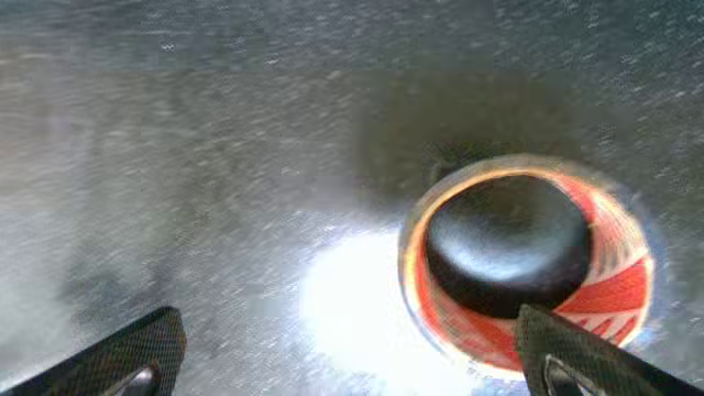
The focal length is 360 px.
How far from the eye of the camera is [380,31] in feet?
0.651

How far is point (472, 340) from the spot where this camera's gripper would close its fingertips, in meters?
0.081

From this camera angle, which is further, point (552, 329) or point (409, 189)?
point (409, 189)

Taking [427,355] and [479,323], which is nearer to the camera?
[479,323]

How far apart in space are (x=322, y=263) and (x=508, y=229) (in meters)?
0.105

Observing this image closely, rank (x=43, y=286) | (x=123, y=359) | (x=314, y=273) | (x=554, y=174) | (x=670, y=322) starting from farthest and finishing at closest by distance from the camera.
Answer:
(x=43, y=286) → (x=314, y=273) → (x=670, y=322) → (x=554, y=174) → (x=123, y=359)

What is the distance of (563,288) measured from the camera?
0.563 feet

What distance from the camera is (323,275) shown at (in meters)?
0.215

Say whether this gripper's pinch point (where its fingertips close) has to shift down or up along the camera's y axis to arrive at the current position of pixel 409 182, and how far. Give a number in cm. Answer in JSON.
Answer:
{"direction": "up", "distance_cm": 4.1}

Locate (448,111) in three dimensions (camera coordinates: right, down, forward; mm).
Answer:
(51, -47, 188)

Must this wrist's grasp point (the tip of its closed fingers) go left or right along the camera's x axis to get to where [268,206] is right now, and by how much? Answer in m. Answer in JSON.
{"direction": "left", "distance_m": 0.051}

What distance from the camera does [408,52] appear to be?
7.62 inches

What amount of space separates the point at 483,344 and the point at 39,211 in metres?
0.354

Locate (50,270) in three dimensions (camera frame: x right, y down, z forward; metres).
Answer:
(-0.249, 0.057, 0.297)

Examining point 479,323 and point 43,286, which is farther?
point 43,286

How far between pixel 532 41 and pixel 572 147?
55mm

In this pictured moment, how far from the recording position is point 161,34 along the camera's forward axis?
0.817ft

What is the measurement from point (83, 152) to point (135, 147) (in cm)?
5.6

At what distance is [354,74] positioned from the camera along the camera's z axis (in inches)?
8.04

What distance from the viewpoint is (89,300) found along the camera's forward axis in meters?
0.282

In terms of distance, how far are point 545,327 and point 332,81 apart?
168mm

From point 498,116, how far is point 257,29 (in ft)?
0.503

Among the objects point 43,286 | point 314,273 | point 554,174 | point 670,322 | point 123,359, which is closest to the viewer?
point 123,359

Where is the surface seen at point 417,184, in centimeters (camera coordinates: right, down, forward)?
(3.6, -0.9, 19.5)

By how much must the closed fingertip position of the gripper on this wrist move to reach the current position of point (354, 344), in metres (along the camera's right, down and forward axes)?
(0.002, 0.053, 0.111)

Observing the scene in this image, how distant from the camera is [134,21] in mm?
257

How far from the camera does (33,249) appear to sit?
0.994ft
